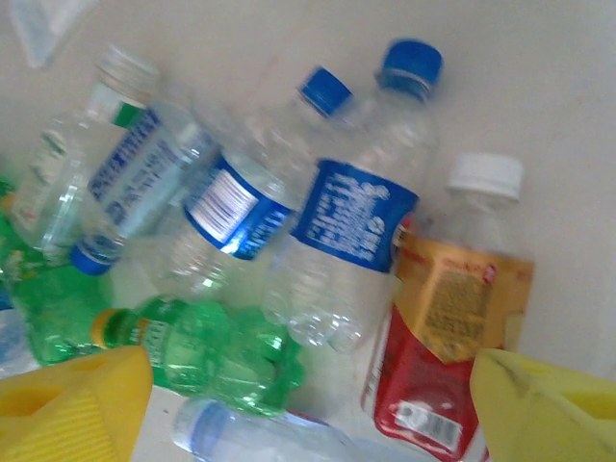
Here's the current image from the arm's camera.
[request] Is the gripper's aim off from the blue-label bottle at <356, 217> by more than 4 cm? Answer yes or no.
[reply] No.
[request] Is the claw currently positioned right of the red bottle at <442, 327>? Answer yes or no.
[reply] No.
[request] In the image, is the red bottle at <442, 327> up or down from the blue-label bottle at <356, 217>?
[reply] down
